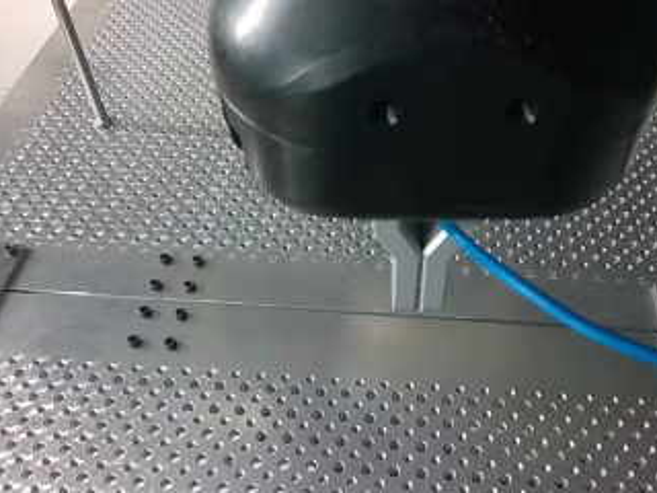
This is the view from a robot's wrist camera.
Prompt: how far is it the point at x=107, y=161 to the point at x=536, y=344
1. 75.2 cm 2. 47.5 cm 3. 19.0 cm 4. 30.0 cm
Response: 2.

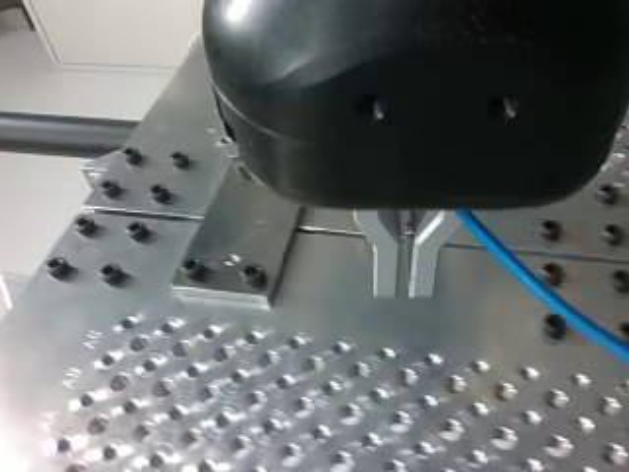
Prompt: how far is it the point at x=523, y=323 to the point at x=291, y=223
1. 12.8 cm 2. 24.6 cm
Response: 1.

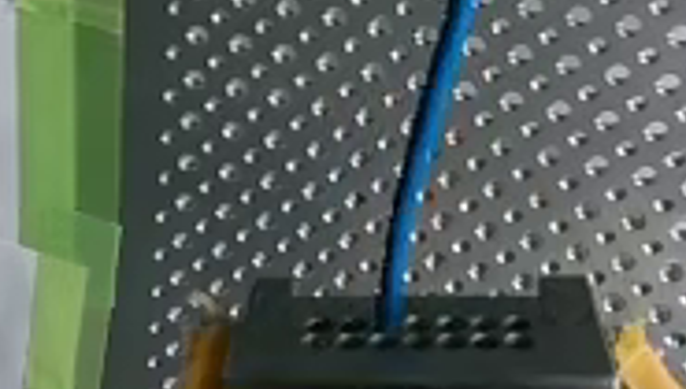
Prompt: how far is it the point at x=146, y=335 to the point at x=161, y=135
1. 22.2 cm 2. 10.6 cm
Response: 2.

